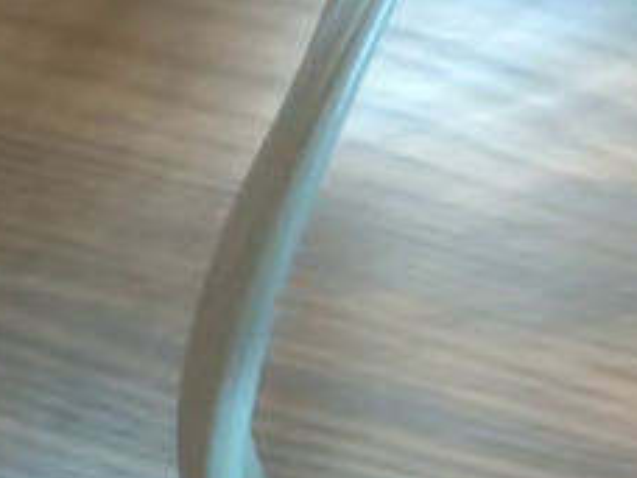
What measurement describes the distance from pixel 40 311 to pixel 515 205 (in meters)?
0.087

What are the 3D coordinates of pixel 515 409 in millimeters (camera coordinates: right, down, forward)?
(37, 32, 173)

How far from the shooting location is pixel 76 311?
16.1 centimetres

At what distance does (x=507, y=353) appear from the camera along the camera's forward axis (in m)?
0.171

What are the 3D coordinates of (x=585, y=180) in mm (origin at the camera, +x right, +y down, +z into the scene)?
(47, -10, 165)

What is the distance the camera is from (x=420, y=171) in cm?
16.2

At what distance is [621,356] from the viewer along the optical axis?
0.173 m

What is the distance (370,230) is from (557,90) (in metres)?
0.041

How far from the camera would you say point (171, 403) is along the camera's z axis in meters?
0.167

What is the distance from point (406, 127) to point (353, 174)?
12 millimetres

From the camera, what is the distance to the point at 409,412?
0.562ft

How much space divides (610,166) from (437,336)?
43 millimetres

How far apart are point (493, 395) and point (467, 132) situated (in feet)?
0.163

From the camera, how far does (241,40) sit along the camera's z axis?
0.154 meters

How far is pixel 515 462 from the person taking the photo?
176mm

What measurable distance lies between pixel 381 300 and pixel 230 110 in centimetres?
4.4

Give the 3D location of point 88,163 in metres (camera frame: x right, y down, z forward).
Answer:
(-0.040, -0.013, 0.156)

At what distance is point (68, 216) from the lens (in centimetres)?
15.7
